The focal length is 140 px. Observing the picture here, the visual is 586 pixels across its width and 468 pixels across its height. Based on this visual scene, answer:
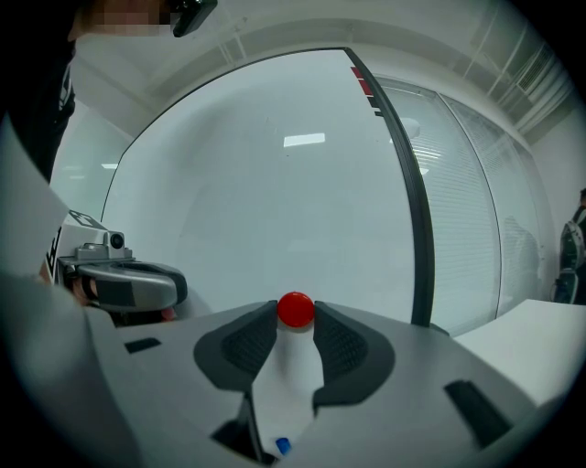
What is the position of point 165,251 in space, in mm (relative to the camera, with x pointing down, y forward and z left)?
(30, 176, 209)

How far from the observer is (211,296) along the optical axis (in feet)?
0.485

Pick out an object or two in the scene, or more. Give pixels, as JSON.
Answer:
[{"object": "round red magnet", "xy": [296, 309]}, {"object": "whiteboard", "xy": [274, 201]}]

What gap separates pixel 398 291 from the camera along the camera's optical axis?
0.112 m

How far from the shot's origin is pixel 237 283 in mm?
144

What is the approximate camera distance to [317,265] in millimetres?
132

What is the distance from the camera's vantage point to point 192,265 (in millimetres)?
161

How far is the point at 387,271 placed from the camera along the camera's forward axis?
4.65 inches

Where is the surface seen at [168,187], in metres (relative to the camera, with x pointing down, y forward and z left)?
(-0.085, 0.199, 0.233)

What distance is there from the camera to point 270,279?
13.8cm

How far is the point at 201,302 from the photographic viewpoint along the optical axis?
150 millimetres
